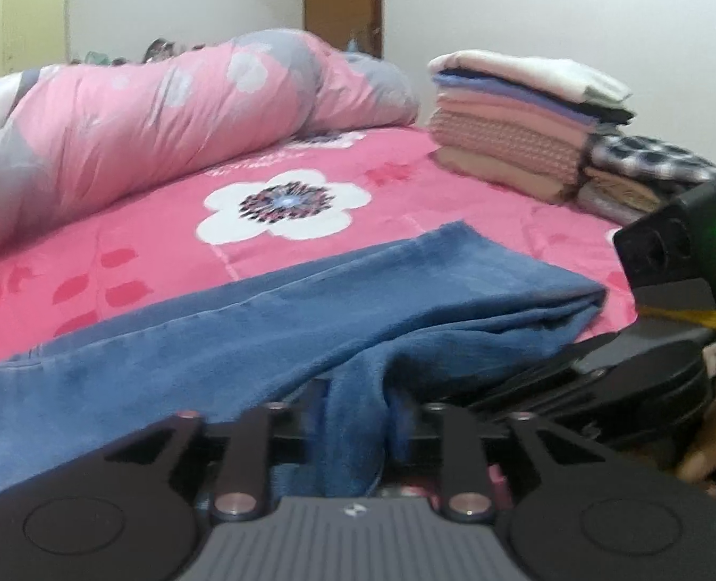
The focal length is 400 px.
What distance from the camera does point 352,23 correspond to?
196.7cm

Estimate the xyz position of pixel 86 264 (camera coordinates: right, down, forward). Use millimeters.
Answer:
(-316, -32, 384)

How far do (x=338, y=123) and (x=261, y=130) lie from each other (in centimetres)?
26.7

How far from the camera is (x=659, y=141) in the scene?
465mm

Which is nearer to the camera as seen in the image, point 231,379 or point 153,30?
point 231,379

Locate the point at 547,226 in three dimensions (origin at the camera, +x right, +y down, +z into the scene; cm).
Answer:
(23.6, -8.0, 45.3)

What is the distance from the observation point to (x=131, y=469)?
0.061 metres

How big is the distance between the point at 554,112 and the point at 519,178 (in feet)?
0.429

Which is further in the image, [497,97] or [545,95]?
[497,97]

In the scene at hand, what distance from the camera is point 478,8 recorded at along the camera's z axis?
1.373 metres

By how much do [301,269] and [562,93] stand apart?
429mm

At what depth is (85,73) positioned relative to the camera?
0.483 metres

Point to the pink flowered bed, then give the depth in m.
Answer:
(149, 262), 0.389 m

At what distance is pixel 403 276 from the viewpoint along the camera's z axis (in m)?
0.312

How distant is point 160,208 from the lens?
20.13 inches

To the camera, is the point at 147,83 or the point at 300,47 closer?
the point at 147,83

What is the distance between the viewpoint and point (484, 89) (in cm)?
54.6

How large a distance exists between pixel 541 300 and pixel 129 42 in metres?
2.609

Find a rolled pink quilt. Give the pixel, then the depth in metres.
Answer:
(138, 129), 0.503 metres
